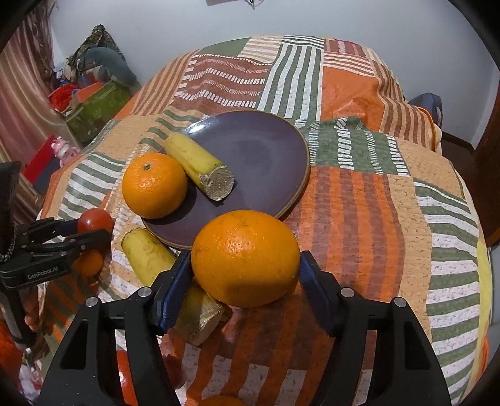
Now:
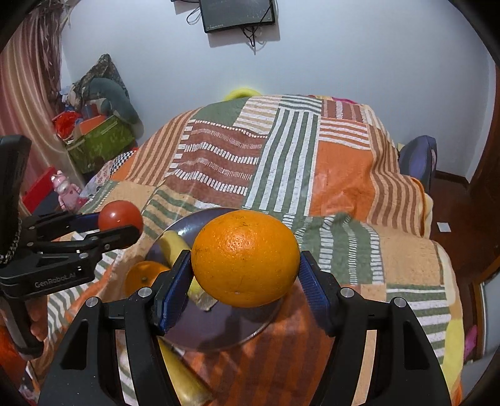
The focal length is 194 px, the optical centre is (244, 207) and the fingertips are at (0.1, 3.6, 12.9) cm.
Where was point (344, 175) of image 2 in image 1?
[352, 89]
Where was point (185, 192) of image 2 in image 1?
[192, 108]
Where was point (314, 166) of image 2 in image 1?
[321, 83]
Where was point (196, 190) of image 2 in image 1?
[203, 106]
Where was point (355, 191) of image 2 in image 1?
[365, 102]
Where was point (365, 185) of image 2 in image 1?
[373, 98]
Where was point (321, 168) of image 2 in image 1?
[329, 84]
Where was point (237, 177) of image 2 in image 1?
[244, 94]
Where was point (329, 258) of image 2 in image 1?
[349, 149]
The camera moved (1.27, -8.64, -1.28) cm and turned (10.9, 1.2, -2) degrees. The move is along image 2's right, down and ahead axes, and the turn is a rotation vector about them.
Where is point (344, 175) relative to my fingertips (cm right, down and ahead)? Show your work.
Match in image 1: (352, 89)
Lens distortion: too large to triangulate
Depth by eye ≈ 28.9 cm
Right of the camera ≈ 16.8 cm
Down from the camera ≈ -5.3 cm
Offset = (right, down, depth) - fingertips = (16.8, -5.3, 28.9) - (0.1, 3.6, 12.9) = (16.7, -8.9, 16.0) cm
Would closing now pinch that exact spot? no
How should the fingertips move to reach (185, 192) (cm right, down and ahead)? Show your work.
Match in image 1: (192, 108)
Lens distortion: too large to triangulate
Depth by eye ≈ 32.6 cm
Right of the camera ≈ -10.2 cm
Down from the camera ≈ -2.5 cm
Offset = (right, down, depth) - fingertips = (-10.2, -2.5, 32.6) - (0.1, 3.6, 12.9) = (-10.3, -6.1, 19.7) cm
Would closing now pinch that exact spot? no
